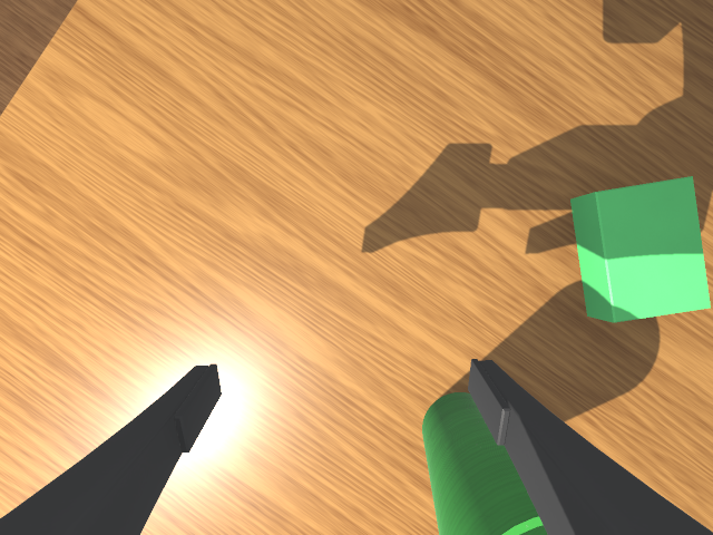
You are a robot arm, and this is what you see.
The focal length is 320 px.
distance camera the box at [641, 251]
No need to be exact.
7 in
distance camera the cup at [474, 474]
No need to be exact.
5 in
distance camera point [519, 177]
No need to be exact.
8 in
